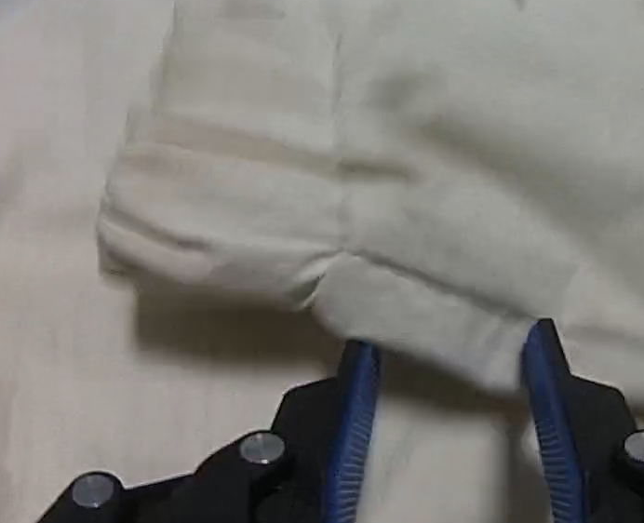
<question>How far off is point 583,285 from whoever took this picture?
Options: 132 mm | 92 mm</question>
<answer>132 mm</answer>
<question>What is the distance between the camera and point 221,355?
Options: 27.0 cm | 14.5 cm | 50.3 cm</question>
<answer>14.5 cm</answer>
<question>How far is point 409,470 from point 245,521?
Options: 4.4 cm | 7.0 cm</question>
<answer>7.0 cm</answer>
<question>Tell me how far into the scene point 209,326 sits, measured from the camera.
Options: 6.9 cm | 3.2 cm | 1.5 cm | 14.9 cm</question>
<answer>14.9 cm</answer>
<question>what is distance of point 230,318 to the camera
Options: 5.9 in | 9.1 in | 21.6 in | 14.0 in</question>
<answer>5.9 in</answer>
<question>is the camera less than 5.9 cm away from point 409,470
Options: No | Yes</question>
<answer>No</answer>
